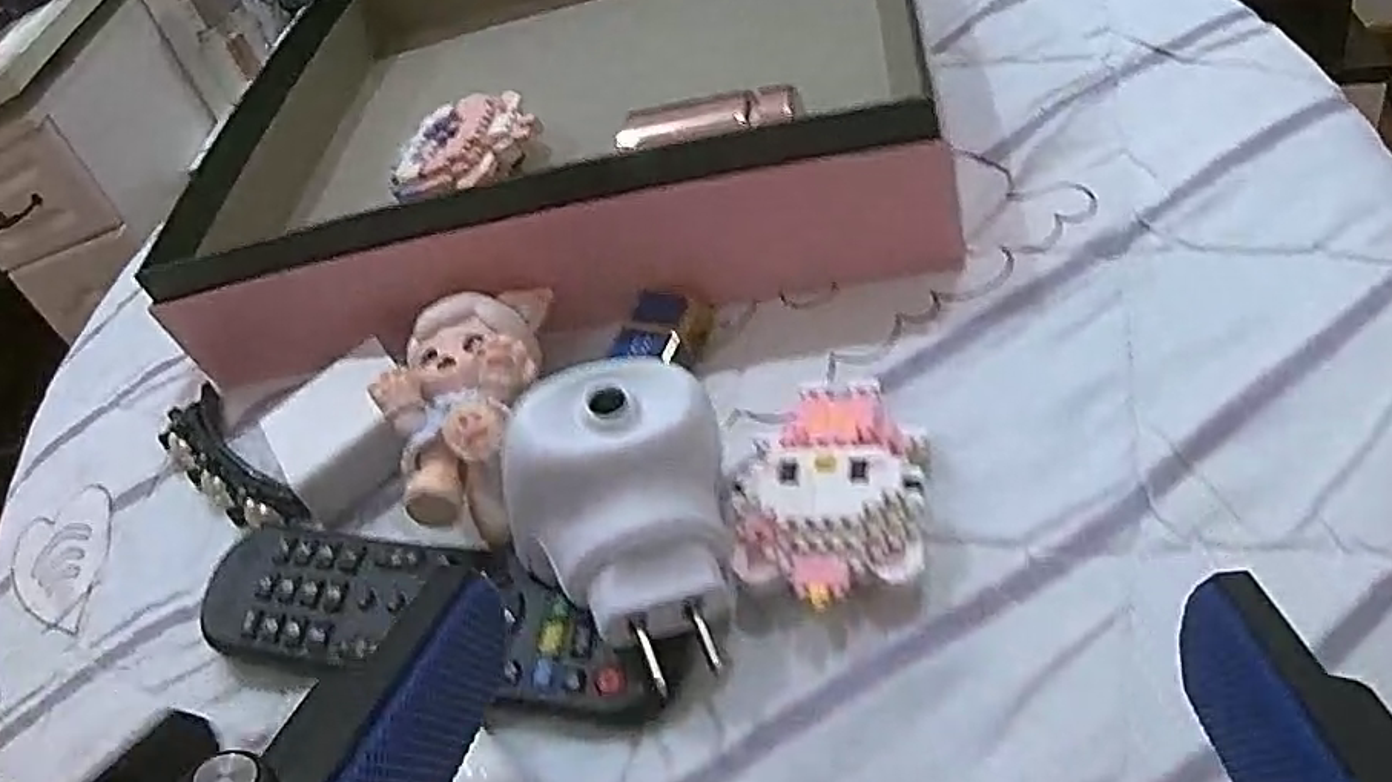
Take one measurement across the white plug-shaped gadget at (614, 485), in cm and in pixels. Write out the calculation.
Actual size: about 6.0 cm
Opposite edges: (601, 361), (631, 638)
Apparent size = sqrt((631 - 601)^2 + (638 - 361)^2) = 279 px
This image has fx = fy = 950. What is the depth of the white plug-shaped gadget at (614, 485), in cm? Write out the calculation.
Depth = focal length * actual size / apparent size = 950 * 6.0 / 279 = 20.4 cm
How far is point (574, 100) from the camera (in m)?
0.370
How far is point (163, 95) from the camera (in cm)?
98.4
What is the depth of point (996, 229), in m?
0.281
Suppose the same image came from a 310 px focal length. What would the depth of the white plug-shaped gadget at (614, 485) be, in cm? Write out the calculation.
Depth = focal length * actual size / apparent size = 310 * 6.0 / 279 = 6.7 cm
